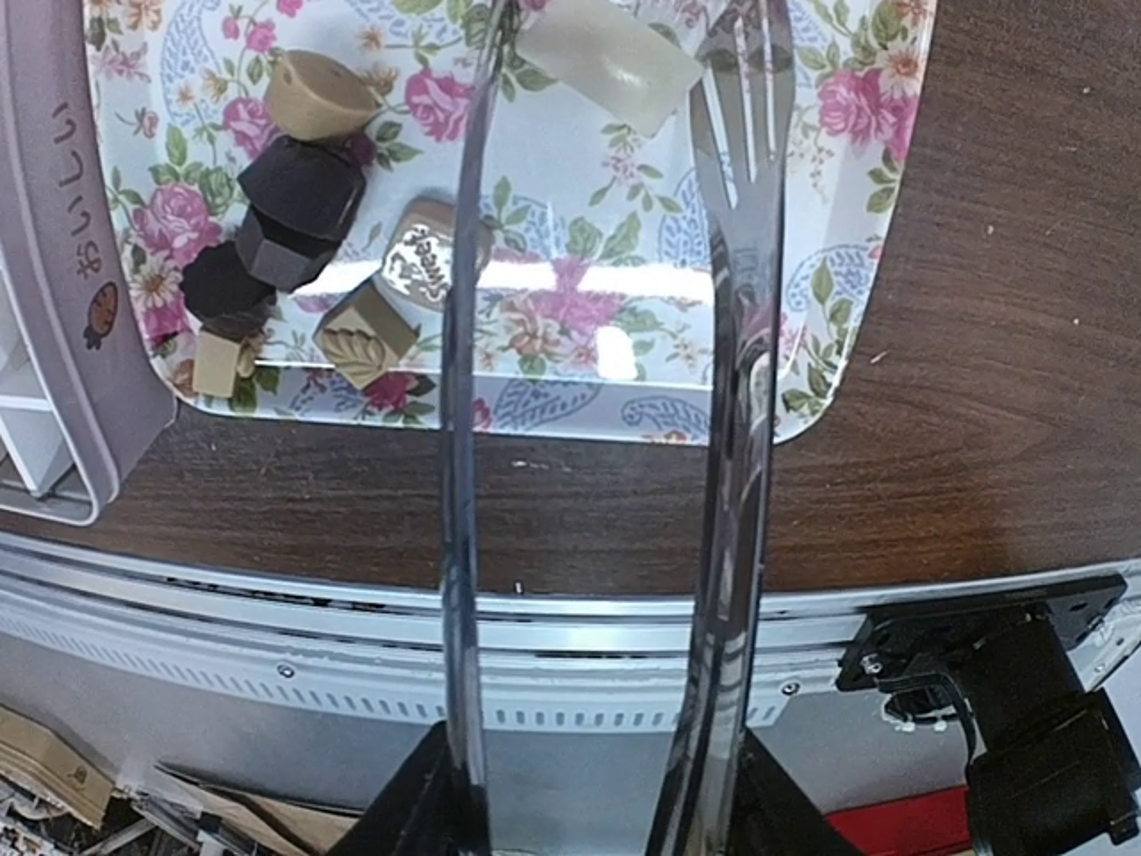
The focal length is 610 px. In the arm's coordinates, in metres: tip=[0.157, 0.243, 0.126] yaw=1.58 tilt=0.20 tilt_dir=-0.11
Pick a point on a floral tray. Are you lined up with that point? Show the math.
Floral tray: at (856, 107)
Where the gripper would land: (592, 405)
Offset right in the image ≈ 0.069 m
Offset up in the image ≈ 0.086 m
Image right, in the arm's axes = (cos(yaw), sin(yaw)) = (cos(1.58), sin(1.58)) = (-0.009, 1.000)
Image up, in the arm's axes = (-sin(yaw), cos(yaw)) = (-1.000, -0.009)
Move = offset right * image right + offset up * image up = 0.069 * (-0.009, 1.000) + 0.086 * (-1.000, -0.009) = (-0.087, 0.068) m
New position = tip + move = (0.157, 0.243) + (-0.087, 0.068) = (0.070, 0.311) m
Distance to move = sqrt((-0.087)^2 + 0.068^2) = 0.110 m
Lined up (within 0.02 m)? 0.110 >= 0.02, so no
